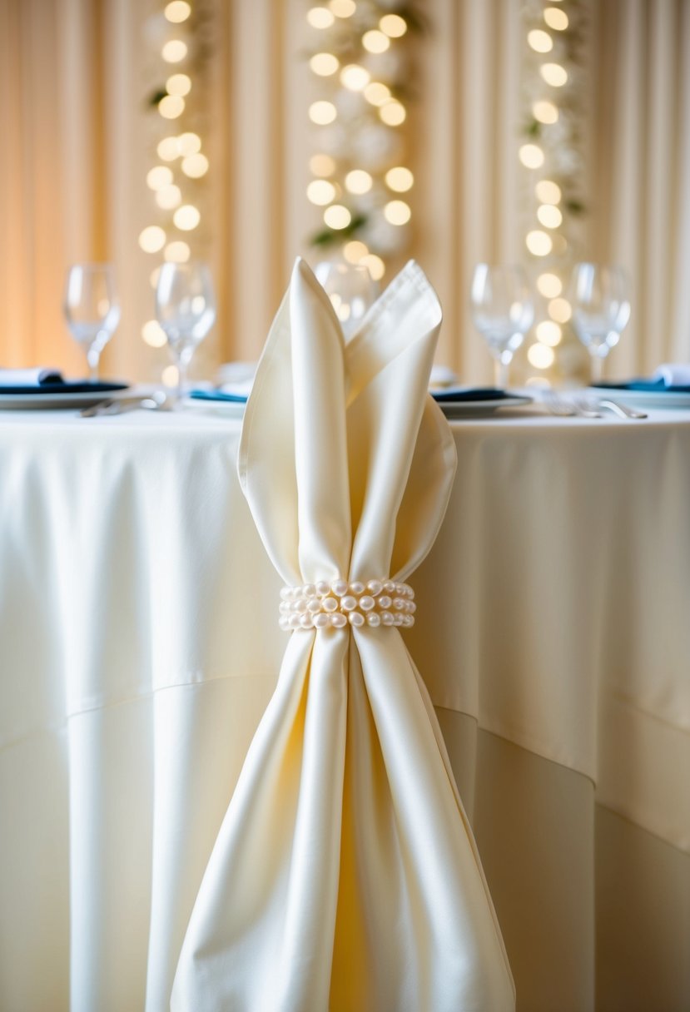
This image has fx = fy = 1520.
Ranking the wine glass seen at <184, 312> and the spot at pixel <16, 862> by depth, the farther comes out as the wine glass seen at <184, 312>.
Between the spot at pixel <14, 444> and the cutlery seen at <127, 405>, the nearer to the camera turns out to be the spot at pixel <14, 444>.
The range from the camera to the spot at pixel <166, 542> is 164cm.
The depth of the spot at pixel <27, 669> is 171cm.
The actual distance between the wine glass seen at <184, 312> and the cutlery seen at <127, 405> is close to 22cm.
